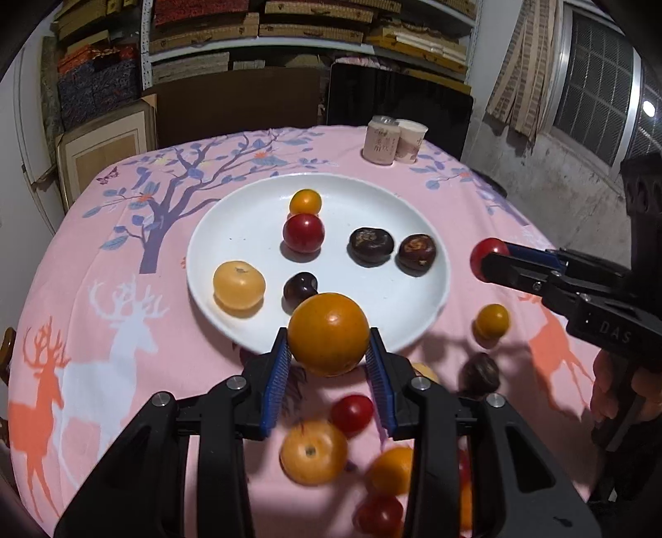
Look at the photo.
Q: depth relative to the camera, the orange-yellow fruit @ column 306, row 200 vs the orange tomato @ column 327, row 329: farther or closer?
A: farther
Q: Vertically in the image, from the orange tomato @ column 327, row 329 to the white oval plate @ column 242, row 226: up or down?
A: up
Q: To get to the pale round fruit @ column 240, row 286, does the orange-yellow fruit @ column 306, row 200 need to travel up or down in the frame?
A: down
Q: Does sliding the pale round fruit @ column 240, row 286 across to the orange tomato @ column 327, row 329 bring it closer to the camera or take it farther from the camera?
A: closer
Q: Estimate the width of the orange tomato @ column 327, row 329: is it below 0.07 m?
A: yes
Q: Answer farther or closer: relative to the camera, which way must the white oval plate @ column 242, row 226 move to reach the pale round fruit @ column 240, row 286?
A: closer
